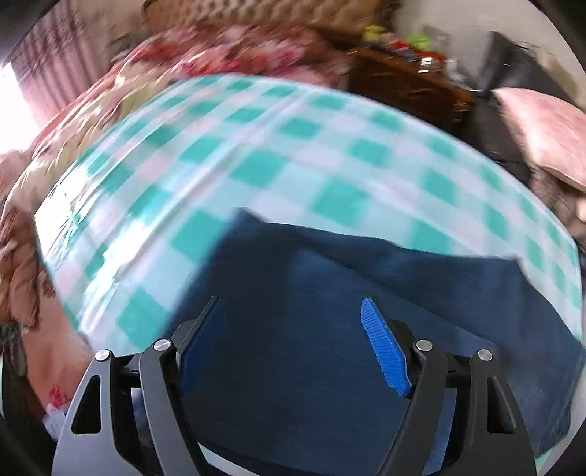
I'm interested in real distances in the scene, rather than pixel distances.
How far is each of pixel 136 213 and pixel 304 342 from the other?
0.257 metres

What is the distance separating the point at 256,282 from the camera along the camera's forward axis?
0.188 meters

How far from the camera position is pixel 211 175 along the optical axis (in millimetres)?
268

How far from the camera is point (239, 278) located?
0.189 m

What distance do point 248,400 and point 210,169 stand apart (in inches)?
10.45

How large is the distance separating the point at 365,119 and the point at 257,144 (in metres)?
0.189

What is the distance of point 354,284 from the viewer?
0.603 ft

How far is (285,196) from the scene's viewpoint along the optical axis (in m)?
0.249

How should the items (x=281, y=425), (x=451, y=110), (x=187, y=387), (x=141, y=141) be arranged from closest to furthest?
(x=187, y=387) → (x=281, y=425) → (x=141, y=141) → (x=451, y=110)

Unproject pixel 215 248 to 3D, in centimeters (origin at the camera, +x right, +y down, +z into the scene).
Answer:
(-7.4, 0.5, 20.2)

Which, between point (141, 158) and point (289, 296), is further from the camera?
point (141, 158)

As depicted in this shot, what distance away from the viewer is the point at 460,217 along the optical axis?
237mm

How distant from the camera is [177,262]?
0.690 ft

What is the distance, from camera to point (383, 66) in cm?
66.2

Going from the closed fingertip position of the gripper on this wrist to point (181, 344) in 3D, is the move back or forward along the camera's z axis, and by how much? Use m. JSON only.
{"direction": "back", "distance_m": 0.058}

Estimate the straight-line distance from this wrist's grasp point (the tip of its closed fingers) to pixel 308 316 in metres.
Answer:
0.051

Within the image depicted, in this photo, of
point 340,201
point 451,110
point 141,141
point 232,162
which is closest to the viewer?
point 340,201

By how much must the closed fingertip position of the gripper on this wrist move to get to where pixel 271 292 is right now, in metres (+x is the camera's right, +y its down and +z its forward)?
(-0.021, 0.004, 0.055)

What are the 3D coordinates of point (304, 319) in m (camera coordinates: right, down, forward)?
(0.006, 0.060, 0.174)

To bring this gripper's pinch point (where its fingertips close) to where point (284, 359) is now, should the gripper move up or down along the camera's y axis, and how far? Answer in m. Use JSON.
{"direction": "down", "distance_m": 0.053}

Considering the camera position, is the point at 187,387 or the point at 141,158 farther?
the point at 141,158

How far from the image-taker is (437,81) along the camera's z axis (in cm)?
60.1

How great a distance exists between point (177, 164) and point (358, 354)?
0.325 metres

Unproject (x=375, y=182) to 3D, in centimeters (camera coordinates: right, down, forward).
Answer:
(9.6, -7.3, 25.9)

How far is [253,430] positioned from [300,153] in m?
0.308

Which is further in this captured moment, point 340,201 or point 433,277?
point 340,201

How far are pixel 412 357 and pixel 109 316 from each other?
276 mm
